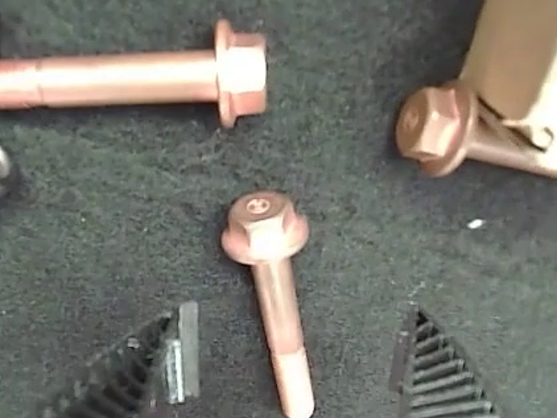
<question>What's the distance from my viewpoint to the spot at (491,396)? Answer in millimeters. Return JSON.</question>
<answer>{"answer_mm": 99}</answer>
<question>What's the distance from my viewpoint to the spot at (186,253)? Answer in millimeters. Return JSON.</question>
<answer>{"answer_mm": 151}</answer>
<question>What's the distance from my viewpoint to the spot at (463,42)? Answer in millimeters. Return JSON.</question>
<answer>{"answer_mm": 134}</answer>
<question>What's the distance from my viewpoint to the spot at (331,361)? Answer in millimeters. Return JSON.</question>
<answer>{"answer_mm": 167}</answer>
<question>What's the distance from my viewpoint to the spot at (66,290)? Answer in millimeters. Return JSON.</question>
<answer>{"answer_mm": 154}</answer>
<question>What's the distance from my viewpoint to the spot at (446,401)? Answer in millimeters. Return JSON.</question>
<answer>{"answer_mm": 98}</answer>
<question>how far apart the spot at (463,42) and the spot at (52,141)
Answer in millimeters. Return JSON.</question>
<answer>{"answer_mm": 94}</answer>
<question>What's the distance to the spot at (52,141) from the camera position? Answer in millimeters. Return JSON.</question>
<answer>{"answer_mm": 137}</answer>
